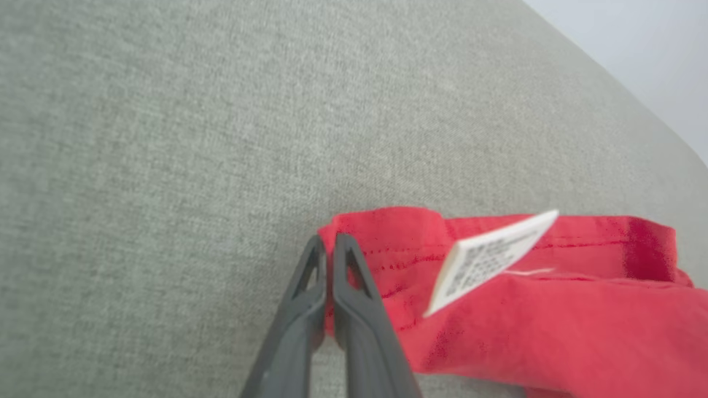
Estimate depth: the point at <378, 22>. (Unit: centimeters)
It's 17.4 centimeters away.

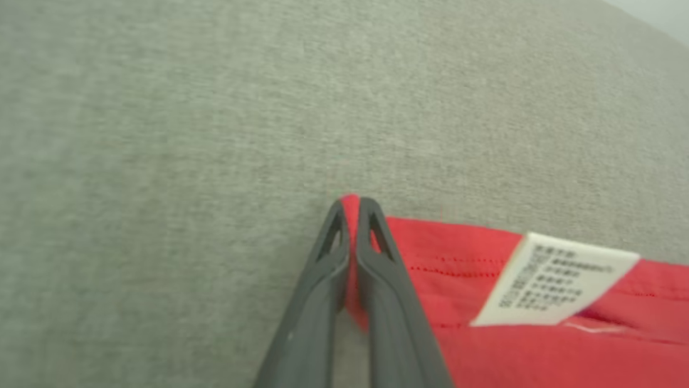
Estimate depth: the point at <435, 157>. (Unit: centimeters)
It's 13.0 centimeters away.

